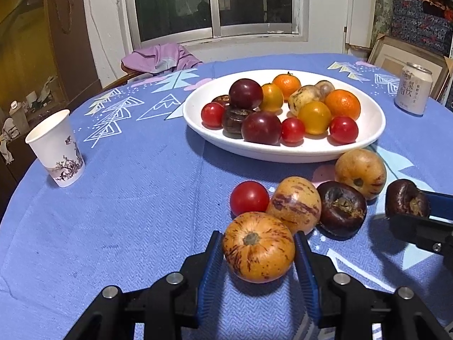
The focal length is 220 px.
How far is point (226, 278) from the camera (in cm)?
13.7
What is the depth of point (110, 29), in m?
0.838
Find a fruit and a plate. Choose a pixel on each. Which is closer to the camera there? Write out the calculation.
Fruit: at (257, 241), depth ≈ 10.5 cm
Plate: at (331, 150), depth ≈ 17.1 cm
Comparison: 10.5 < 17.1
Closer to the camera: fruit
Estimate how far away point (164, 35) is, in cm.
110.7
